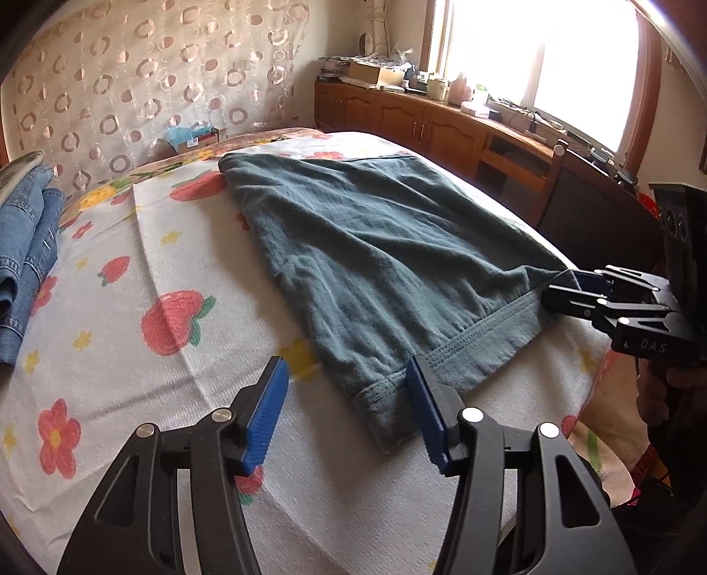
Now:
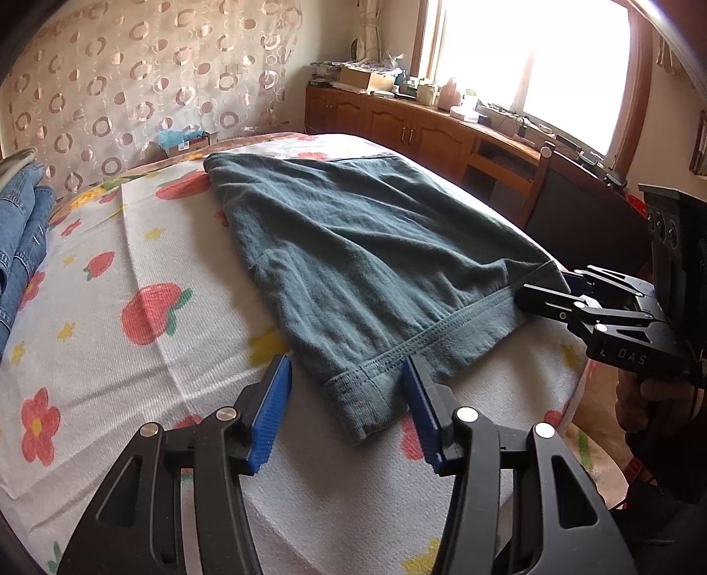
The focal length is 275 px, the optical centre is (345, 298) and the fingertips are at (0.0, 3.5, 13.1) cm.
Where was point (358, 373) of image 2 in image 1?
[387, 384]
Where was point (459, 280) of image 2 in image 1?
[483, 287]
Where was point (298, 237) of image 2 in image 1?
[322, 243]
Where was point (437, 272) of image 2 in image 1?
[461, 279]
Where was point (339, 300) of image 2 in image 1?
[367, 309]
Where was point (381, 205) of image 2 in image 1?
[401, 208]
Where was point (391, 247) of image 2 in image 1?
[415, 253]
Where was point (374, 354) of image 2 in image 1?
[401, 367]
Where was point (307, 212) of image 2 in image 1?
[330, 217]
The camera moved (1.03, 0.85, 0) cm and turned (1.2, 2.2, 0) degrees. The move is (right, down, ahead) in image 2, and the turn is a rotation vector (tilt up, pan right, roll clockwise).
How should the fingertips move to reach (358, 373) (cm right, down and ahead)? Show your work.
In image 1: (387, 384)
Lens distortion: too large to triangulate
Estimated depth ≈ 12.4 cm
Right of the camera = (x - centre x) × depth / focal length = (358 - 345) × 12.4 / 275 = 0.6 cm
Down from the camera = (y - centre y) × depth / focal length = (373 - 298) × 12.4 / 275 = 3.4 cm
From the fingertips = (right, down, depth) - fingertips = (0.6, 3.4, 12.4) - (0.0, 3.5, 13.1) = (0.6, -0.1, -0.7) cm
Between the fingers? yes
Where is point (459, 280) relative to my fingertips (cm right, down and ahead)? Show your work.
In image 1: (483, 287)
Lens distortion: small
Corrected for the turn = (483, 287) rotated by (-1.2, -2.2, 0) degrees = (470, 293)
Disparity in y = 293 - 280 = 13 px
Pixels from centre = 293 - 298 = -5 px
Depth = (focal length × move down - pixels from centre × move ahead) / disparity = (275 × 0.85 - (-5) × 0) / 13 = (233.75 - 0) / 13 = 233.75 / 13 = 18.0 cm
Right of the camera ≈ 8.0 cm
Down from the camera ≈ -1.3 cm
From the fingertips = (right, down, depth) - fingertips = (8.0, -1.3, 18.0) - (0.0, 3.5, 13.1) = (8.0, -4.8, 4.9) cm
Between the fingers? no
